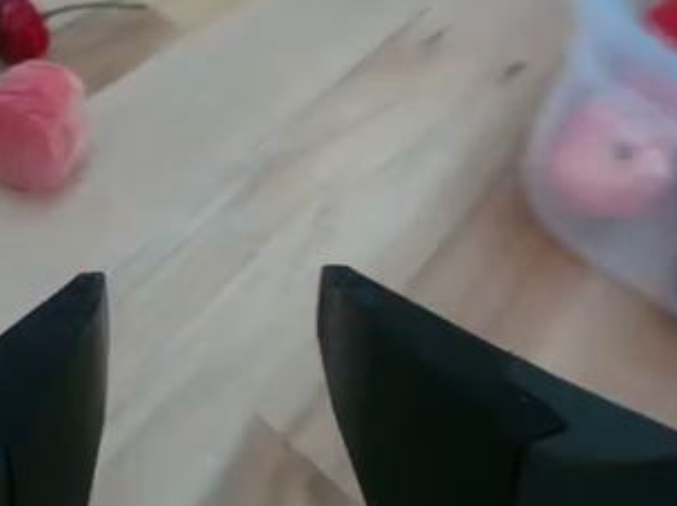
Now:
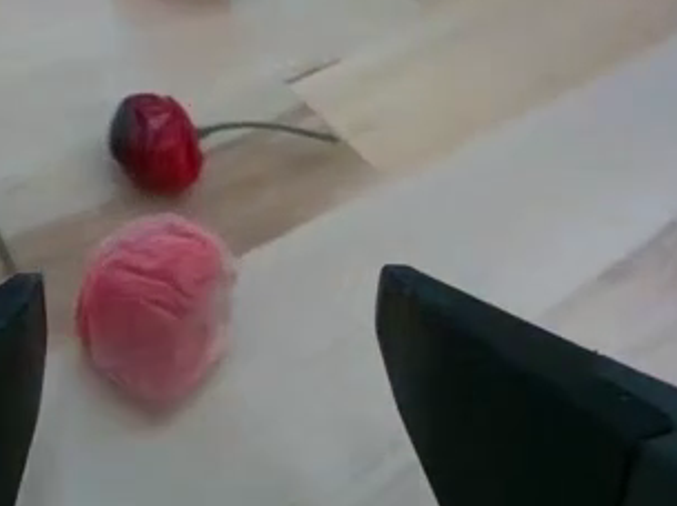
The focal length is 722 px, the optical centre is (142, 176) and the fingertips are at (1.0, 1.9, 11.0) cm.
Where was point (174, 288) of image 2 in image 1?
[42, 99]
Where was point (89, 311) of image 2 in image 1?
out of view
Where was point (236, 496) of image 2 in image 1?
[109, 240]
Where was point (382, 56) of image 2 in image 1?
out of view
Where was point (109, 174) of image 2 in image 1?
out of view
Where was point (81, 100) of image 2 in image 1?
out of view
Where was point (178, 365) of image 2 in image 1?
[54, 156]
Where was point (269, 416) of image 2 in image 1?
[126, 190]
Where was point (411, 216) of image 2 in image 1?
[213, 54]
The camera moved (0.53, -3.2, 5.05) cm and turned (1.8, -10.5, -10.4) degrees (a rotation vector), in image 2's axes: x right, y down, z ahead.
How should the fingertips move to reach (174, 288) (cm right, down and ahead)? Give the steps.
Match in image 1: (42, 99)
Lens distortion: small
With the camera's turn undone = (42, 99) rotated by (-1.8, 10.5, 10.4) degrees = (188, 118)
Shift in y = 118 − 288 = -170 px
Pixels from centre = 118 − 176 = -58 px
Depth = (focal length × move down − pixels from centre × move ahead) / shift = (722 × (-3.2) − (-58) × 5.05) / (-170) = (-2310.4 − (-292.9)) / (-170) = -2017.5 / (-170) = 11.9 cm
Right of the camera = (x − centre x) × depth / focal length = (174 − 142) × 11.9 / 722 = 0.5 cm
Down from the camera = (y − centre y) × depth / focal length = (288 − 176) × 11.9 / 722 = 1.8 cm
From the fingertips = (right, down, depth) − fingertips = (0.5, 1.8, 11.9) − (1.0, 1.9, 11.0) = (-0.5, -0.1, 0.9) cm
Between the fingers? maybe
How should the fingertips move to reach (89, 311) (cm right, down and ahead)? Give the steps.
Match in image 1: out of view, so can't triangulate
Depth by eye ≈ 12.5 cm
Right of the camera = (x − centre x) × depth / focal length = (89 − 142) × 12.5 / 722 = -0.9 cm
Down from the camera = (y − centre y) × depth / focal length = (311 − 176) × 12.5 / 722 = 2.3 cm
From the fingertips = (right, down, depth) − fingertips = (-0.9, 2.3, 12.5) − (1.0, 1.9, 11.0) = (-1.9, 0.4, 1.5) cm
Between the fingers? maybe
